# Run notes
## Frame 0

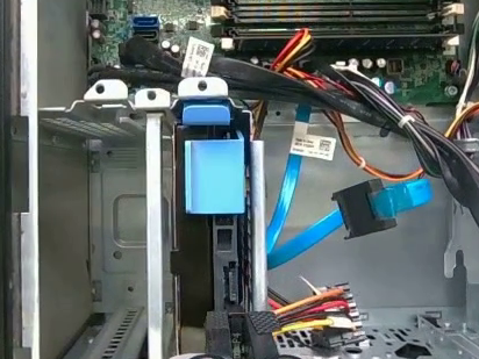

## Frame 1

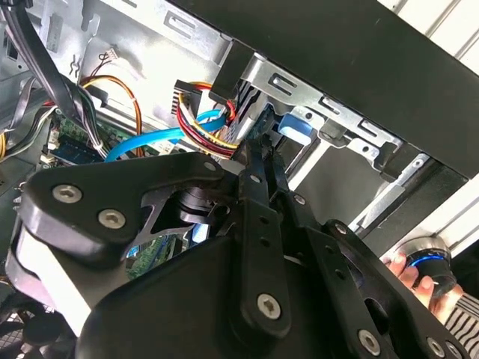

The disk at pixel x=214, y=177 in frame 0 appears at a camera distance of 163 mm.
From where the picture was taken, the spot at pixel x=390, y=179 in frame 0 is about 305 mm away.
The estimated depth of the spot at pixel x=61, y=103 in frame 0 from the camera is 226 mm.
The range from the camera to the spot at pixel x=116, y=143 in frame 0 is 310 mm.
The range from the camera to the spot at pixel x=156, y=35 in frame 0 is 292 mm.
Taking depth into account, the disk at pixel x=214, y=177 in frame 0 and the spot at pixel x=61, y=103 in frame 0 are 109 mm apart.
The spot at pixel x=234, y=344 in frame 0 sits 149 mm from the camera.
